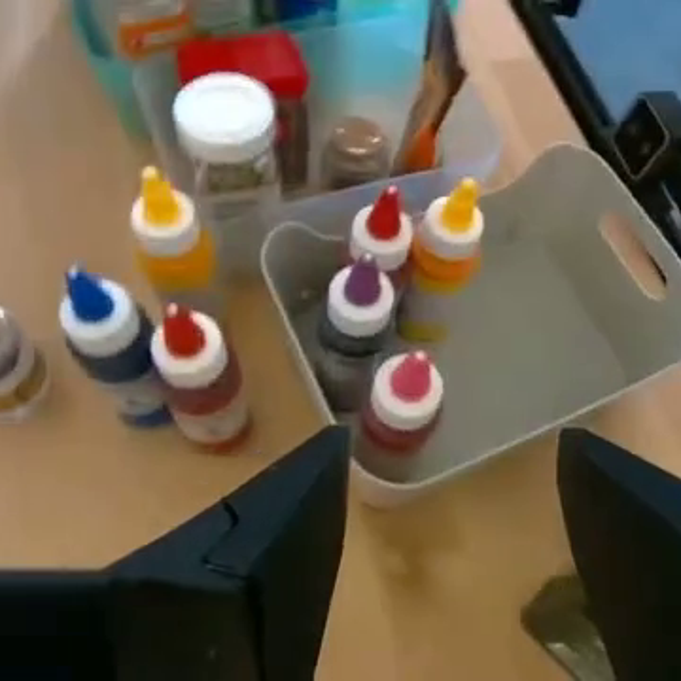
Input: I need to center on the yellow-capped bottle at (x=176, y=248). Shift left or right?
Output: left
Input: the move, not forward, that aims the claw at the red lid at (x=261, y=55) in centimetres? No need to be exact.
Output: left 8, up 9
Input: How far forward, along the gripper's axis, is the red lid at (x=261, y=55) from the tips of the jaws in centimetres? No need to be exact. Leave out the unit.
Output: 27
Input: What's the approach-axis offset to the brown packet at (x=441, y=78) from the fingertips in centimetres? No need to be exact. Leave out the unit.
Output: 24
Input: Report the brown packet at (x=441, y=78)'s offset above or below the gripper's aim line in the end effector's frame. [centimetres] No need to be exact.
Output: up 8
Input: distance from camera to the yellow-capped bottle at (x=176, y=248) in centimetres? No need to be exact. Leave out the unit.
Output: 26
